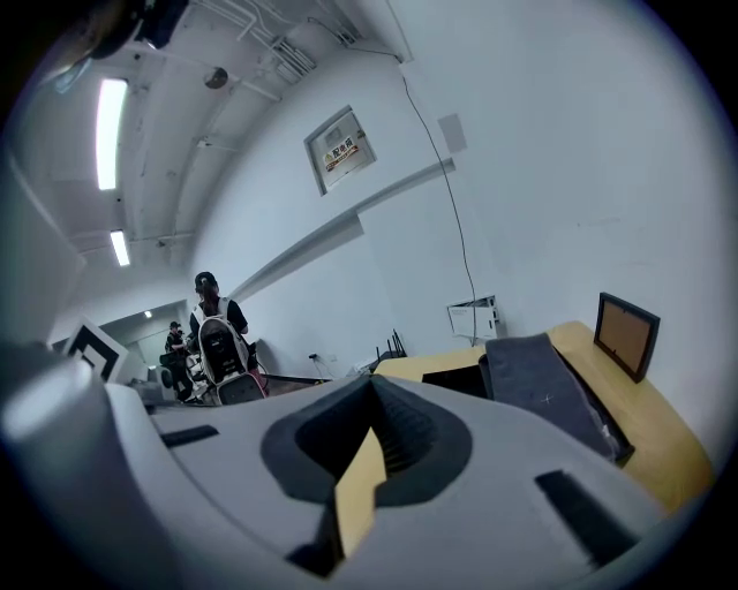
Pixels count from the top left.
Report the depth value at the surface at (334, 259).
1.37m
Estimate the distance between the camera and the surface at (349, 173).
1.04m
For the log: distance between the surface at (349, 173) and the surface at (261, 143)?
1.25m
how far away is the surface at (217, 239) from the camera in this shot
1.99m
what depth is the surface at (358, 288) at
1.34m
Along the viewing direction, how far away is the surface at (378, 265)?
1.13m
